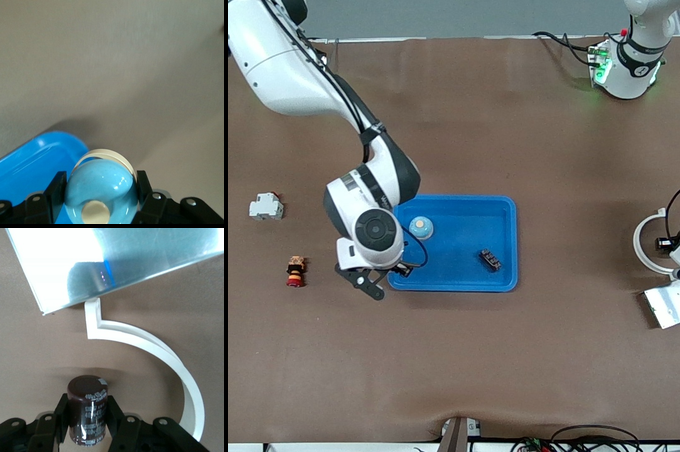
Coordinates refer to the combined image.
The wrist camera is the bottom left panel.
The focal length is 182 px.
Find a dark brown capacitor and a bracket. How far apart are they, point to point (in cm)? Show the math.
Dark brown capacitor: pixel (87, 407), depth: about 12.4 cm
Bracket: pixel (163, 357), depth: about 12.4 cm
Gap in the image plane: about 6.3 cm
Depth gap = 12.4 - 12.4 = 0.0 cm
Total distance = sqrt(gap in the image plane^2 + depth gap^2) = sqrt(6.3^2 + 0.0^2) = 6.3 cm
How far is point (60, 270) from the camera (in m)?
0.100
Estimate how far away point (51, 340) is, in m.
0.157
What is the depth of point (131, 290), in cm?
13.7
